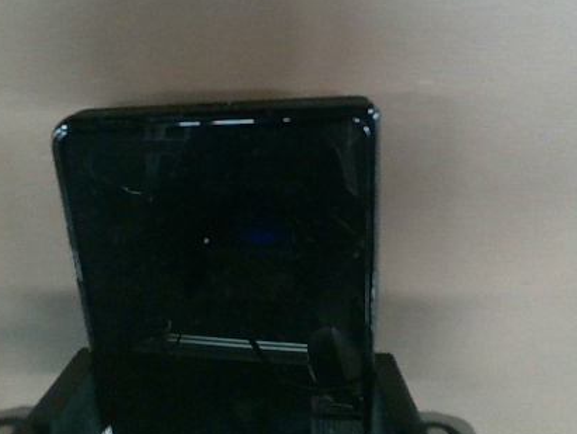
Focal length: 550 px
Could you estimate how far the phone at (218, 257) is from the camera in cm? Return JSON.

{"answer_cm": 12.4}

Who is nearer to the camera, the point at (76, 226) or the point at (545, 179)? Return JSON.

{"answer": "point at (76, 226)"}

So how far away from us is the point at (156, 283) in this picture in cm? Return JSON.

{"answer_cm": 12.7}

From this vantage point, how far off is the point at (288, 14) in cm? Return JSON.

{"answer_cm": 12.6}

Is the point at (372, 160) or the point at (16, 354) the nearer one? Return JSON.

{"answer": "point at (372, 160)"}

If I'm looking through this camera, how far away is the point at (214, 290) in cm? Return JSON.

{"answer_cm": 12.7}

